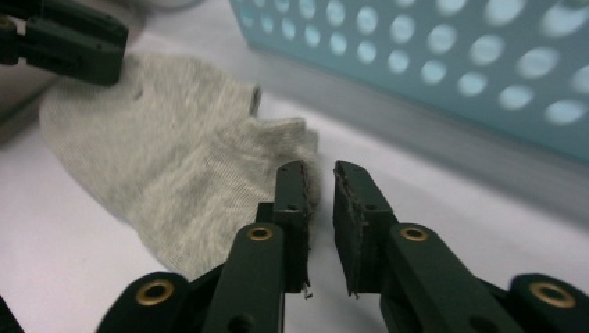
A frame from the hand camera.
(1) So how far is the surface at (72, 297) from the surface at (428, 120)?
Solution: Roughly 0.167 metres.
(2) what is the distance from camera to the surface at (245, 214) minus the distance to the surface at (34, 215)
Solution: Roughly -0.038 metres.
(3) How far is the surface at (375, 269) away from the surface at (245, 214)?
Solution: Roughly 0.052 metres.
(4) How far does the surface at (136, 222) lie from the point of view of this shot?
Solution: Roughly 0.125 metres.
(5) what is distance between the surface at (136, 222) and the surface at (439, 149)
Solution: Roughly 0.131 metres.
